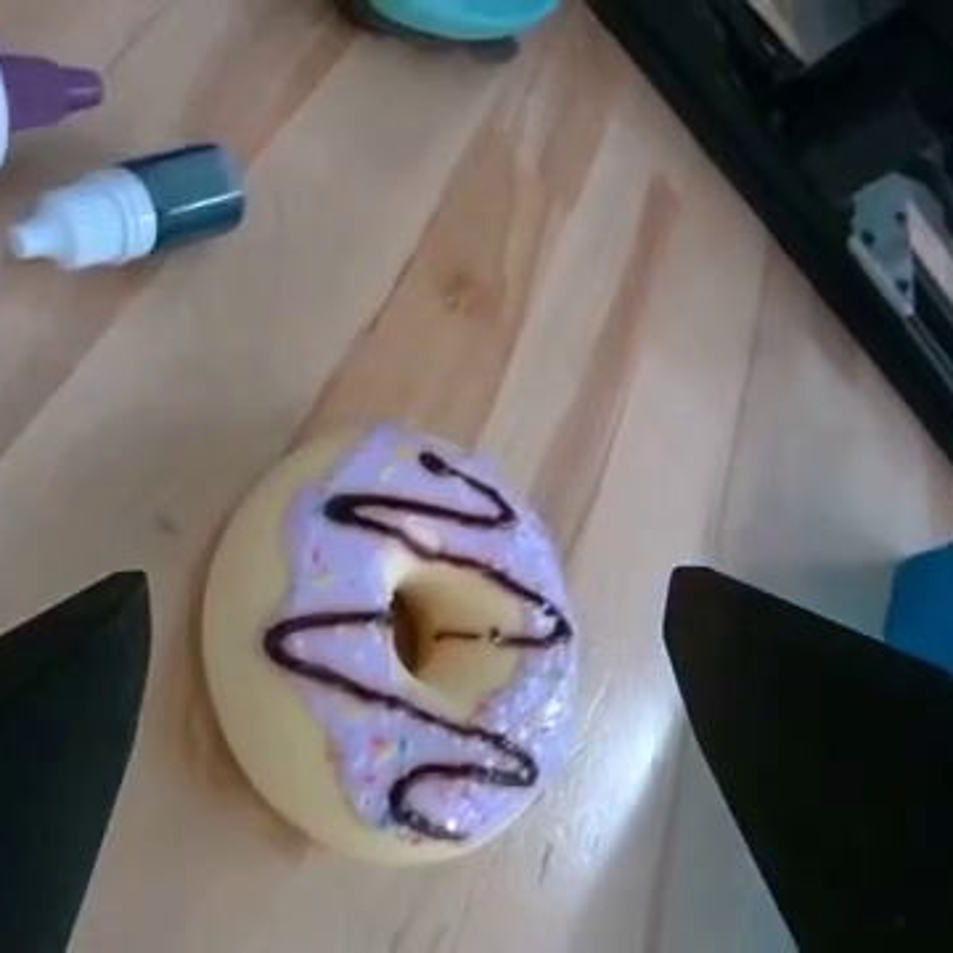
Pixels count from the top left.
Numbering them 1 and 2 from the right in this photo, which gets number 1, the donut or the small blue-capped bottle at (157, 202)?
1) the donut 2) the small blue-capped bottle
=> 1) the donut
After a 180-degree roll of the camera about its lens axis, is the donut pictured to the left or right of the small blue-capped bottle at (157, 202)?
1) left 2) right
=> 1) left
